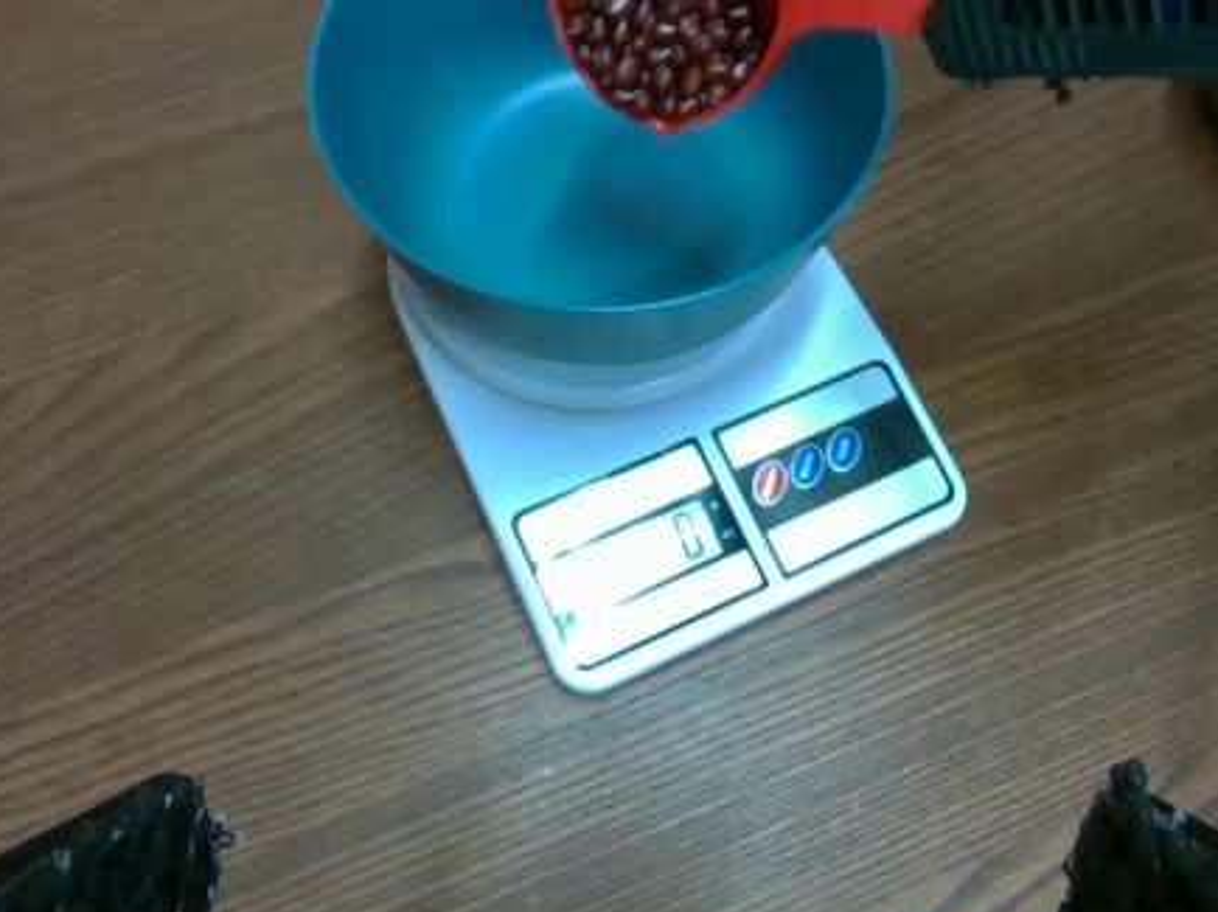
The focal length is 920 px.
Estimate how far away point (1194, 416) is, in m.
0.34
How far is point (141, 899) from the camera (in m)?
0.08
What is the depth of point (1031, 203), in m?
0.37
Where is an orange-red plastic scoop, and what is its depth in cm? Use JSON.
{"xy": [672, 57], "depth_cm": 22.7}
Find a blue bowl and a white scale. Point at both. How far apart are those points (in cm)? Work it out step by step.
Blue bowl: at (616, 237), depth ≈ 31.2 cm
White scale: at (708, 478), depth ≈ 30.3 cm
Gap in the image plane ≈ 8.9 cm
Depth gap = 31.2 - 30.3 = 0.9 cm
Distance = √(gap in the image plane² + depth gap²) = √(8.9² + 0.9²) = 8.9 cm
